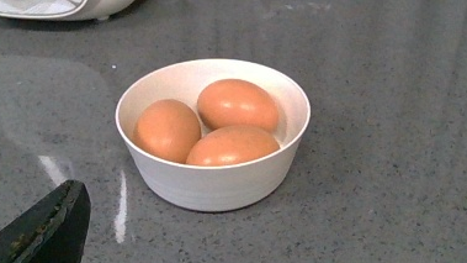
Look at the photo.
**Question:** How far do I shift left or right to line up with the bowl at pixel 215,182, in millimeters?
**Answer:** 21 millimeters to the left

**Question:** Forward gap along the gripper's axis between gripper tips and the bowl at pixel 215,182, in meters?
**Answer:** 0.124 meters

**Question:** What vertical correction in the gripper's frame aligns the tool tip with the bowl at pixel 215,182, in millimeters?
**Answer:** 106 millimeters down

